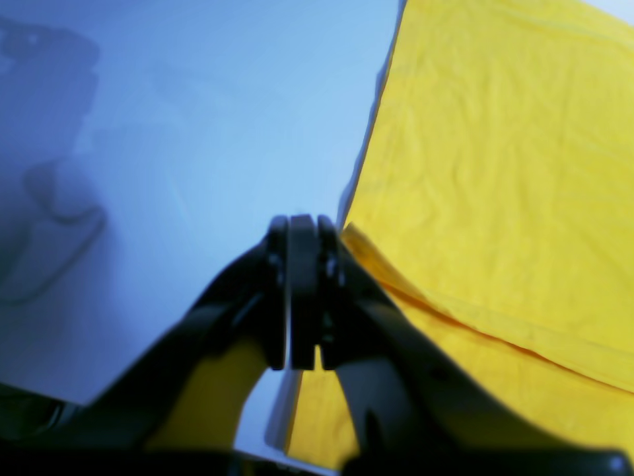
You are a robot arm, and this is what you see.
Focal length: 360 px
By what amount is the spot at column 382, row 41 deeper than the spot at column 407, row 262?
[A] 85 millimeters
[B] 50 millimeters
B

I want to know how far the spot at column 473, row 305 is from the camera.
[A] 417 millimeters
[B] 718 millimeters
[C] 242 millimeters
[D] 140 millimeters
C

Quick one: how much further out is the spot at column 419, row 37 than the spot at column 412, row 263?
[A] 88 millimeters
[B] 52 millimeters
B

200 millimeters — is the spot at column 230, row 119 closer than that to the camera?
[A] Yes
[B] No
B

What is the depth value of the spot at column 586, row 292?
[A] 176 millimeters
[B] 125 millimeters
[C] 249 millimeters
C

